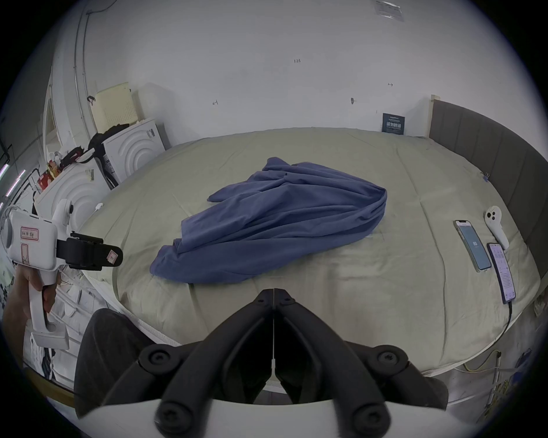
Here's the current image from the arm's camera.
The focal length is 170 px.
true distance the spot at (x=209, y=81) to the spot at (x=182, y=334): 1.457 m
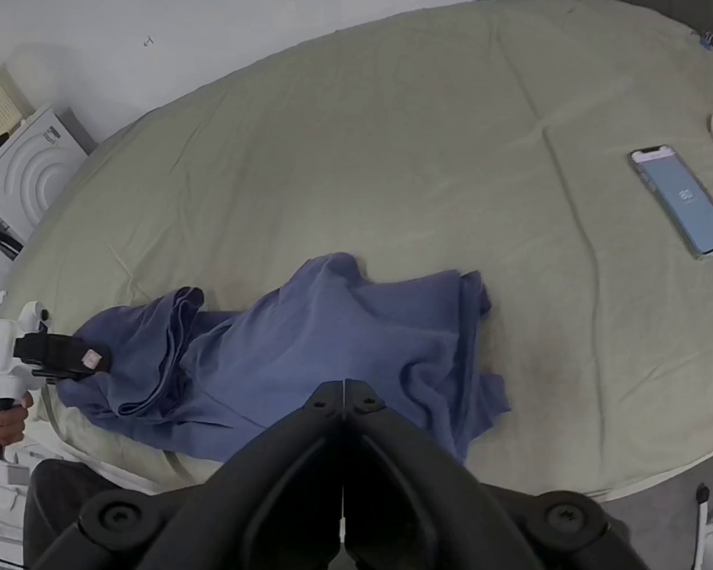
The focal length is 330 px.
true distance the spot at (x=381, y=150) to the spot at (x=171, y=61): 1.177 m
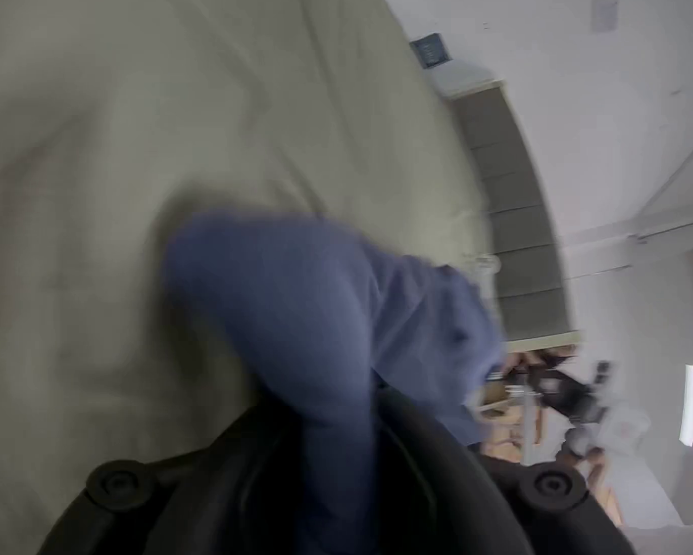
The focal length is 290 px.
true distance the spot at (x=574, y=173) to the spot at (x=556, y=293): 0.724 m
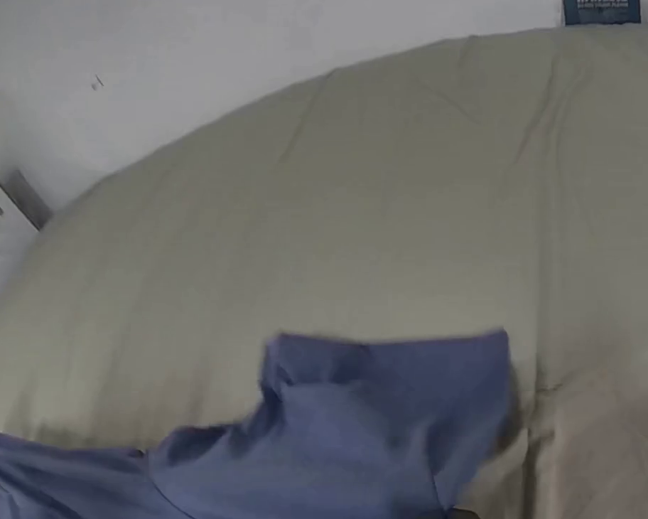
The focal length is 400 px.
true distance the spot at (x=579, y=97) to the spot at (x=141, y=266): 0.582 m
